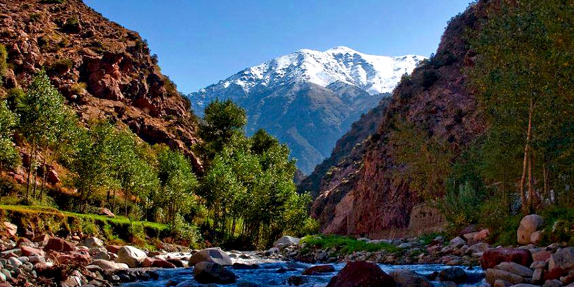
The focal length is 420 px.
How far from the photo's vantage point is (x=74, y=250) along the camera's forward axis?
20.8 m

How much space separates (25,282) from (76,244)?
1510 cm

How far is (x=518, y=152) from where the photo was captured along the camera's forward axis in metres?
27.9

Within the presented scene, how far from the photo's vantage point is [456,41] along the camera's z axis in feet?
258

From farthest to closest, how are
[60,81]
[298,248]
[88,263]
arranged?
[60,81]
[298,248]
[88,263]

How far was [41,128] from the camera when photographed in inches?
1433

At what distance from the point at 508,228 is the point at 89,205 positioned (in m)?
42.5

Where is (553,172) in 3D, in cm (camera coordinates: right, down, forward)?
(1839, 202, 2949)

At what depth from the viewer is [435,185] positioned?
42.4 meters

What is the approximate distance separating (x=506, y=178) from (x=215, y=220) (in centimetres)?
3056

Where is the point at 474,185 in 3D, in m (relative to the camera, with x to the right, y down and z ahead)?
(18.25, 4.09, 41.51)

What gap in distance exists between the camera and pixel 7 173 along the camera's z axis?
144 feet

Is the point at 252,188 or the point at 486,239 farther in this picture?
the point at 252,188

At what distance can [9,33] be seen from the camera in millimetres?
72235

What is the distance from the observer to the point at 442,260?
76.0ft

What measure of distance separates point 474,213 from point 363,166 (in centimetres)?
4568

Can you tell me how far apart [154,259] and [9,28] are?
69.2m

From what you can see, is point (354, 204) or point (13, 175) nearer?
point (13, 175)

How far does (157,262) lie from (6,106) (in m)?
27.4

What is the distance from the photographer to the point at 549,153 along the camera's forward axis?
90.8 ft

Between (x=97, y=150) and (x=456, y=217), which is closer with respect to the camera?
(x=456, y=217)

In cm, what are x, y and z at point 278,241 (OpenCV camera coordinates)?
(-90, 1018, 4385)

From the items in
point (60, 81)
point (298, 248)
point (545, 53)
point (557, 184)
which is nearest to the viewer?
point (545, 53)
